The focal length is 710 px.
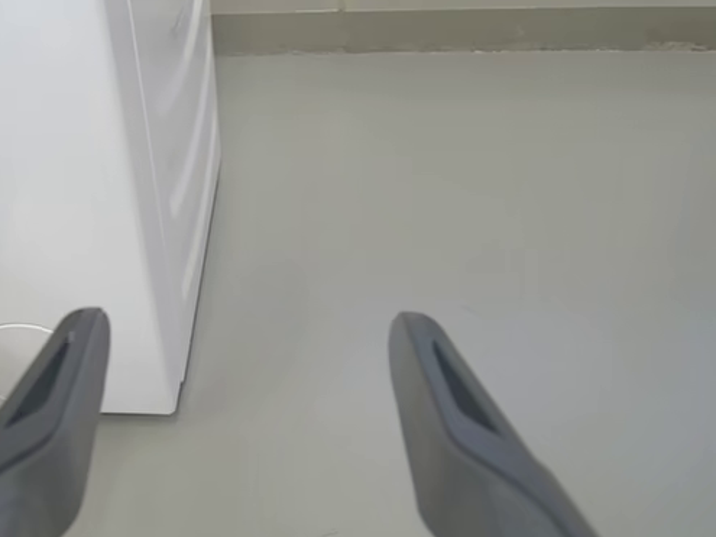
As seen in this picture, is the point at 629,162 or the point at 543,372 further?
the point at 629,162

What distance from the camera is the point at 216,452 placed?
572 millimetres

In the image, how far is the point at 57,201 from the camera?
1.370 feet

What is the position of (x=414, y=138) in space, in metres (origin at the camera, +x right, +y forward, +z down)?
(0.069, 0.935, -0.165)

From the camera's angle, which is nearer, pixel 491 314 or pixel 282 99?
pixel 491 314

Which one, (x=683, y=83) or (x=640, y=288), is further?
(x=683, y=83)

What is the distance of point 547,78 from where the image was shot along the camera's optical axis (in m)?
1.06

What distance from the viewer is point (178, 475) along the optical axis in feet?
1.81

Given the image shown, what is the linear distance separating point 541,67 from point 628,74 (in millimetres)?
115

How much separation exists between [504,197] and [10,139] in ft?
1.90

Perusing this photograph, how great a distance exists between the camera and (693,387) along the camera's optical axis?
65.6 cm

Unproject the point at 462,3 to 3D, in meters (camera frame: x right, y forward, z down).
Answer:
(0.154, 1.104, -0.398)

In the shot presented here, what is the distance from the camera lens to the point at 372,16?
3.566 feet

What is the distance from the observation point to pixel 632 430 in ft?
2.03

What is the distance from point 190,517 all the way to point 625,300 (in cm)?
44.6

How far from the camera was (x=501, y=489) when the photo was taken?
79mm

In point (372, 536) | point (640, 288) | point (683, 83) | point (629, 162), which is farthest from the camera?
point (683, 83)

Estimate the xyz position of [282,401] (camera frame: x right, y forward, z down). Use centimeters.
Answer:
(-6.4, 61.2, 11.1)

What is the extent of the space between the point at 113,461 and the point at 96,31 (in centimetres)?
35.0

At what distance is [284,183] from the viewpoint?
84.9cm

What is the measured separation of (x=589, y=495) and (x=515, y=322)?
0.17 meters

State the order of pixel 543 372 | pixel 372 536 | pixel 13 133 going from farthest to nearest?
pixel 543 372
pixel 372 536
pixel 13 133

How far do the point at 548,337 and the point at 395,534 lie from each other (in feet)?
0.80
